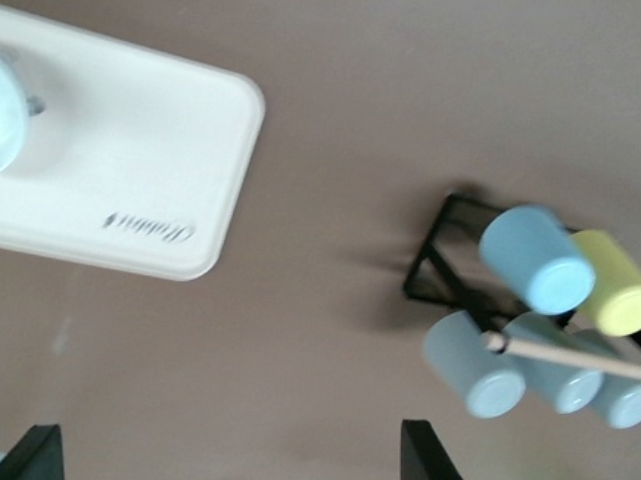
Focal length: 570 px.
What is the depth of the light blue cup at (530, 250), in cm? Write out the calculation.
True span ~ 10.0 cm
Edge pixels: (498, 218), (581, 301)
Span in the image = sqrt((581 - 498)**2 + (301 - 218)**2) = 117 px
Depth = focal length * true span / span in the image = 570 * 10.0 / 117 = 48.7 cm
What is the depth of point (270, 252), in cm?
60.8
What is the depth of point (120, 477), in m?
0.727
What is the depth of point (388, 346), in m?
0.692
